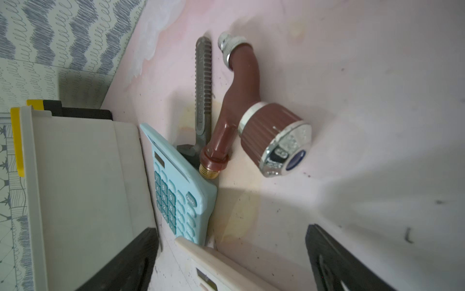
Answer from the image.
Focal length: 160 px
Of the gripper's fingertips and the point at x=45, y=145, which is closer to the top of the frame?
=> The point at x=45, y=145.
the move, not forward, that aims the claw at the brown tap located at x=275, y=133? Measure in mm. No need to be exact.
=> 23 right, 54 up
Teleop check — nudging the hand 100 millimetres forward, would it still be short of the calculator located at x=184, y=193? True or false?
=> False.
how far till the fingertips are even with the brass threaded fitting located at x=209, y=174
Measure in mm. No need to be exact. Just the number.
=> 61
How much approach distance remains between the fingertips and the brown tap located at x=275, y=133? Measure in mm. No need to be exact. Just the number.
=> 15
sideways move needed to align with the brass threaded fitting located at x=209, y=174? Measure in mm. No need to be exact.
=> 21 left
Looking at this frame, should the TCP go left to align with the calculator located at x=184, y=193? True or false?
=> True.
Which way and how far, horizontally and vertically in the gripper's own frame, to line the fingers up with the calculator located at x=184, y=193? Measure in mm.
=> 51 left, 38 down
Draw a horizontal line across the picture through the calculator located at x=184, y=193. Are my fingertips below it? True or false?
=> True.
